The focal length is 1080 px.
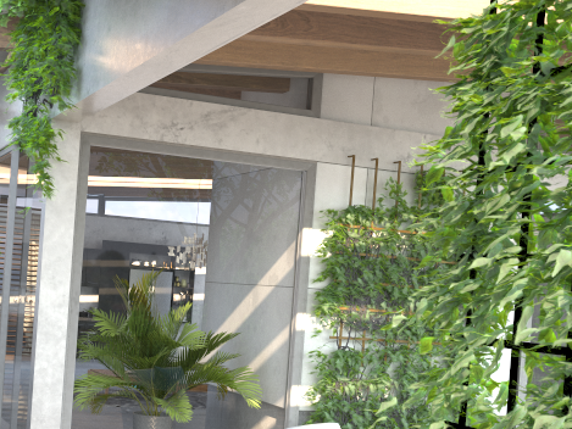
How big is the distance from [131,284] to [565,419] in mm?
5777

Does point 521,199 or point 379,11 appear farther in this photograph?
point 379,11

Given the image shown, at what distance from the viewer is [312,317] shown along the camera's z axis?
8.26 meters

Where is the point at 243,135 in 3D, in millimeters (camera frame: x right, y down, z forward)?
(-315, -575, 8051)

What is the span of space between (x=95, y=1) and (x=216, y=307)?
2515 millimetres

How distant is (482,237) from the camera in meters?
2.61

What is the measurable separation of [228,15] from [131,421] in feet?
13.5

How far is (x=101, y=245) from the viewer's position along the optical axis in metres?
7.65

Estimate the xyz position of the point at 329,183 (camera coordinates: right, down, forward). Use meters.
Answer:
(0.34, -0.23, 8.36)

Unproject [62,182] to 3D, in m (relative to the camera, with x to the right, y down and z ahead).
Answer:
(-1.54, -0.22, 7.50)

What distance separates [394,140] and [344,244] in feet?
3.15

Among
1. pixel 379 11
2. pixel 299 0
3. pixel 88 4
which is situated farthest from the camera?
pixel 88 4

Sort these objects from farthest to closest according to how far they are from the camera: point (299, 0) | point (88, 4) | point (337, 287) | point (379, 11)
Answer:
point (337, 287)
point (88, 4)
point (379, 11)
point (299, 0)

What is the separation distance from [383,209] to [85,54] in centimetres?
290

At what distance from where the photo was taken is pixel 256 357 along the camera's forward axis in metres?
8.08

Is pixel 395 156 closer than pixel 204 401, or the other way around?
pixel 204 401

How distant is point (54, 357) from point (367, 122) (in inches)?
119

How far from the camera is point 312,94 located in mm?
8308

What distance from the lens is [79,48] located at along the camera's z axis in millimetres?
6790

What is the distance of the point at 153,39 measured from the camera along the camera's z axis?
5.25 m

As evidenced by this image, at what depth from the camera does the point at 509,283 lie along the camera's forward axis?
2468mm

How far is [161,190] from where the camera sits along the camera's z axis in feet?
25.7
